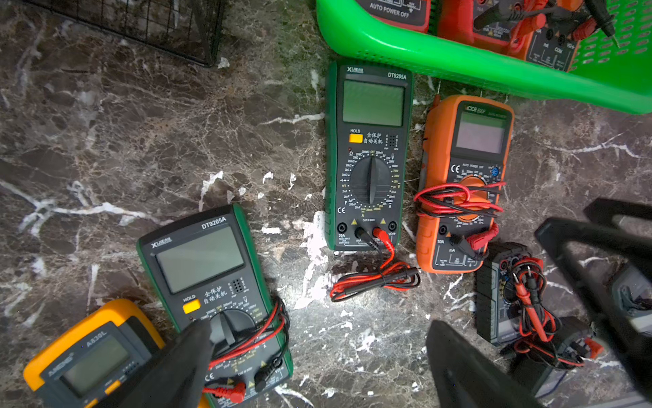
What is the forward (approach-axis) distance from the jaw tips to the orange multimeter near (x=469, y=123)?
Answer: About 17.2 centimetres, forward only.
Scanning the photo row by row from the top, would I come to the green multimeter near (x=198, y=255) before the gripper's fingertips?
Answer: Yes.
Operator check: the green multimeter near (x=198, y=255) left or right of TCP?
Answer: Left!
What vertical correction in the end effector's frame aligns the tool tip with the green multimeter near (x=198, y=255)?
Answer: The gripper's vertical error to the green multimeter near (x=198, y=255), expressed in its own frame, is 3.7 centimetres down.
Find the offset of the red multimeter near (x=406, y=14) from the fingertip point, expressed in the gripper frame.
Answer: It needs 7.4 centimetres right, 13.4 centimetres up and 17.6 centimetres forward.
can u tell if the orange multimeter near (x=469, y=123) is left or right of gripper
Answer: Looks like right.
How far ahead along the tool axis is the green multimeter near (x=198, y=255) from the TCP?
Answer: Something like 9.3 centimetres.
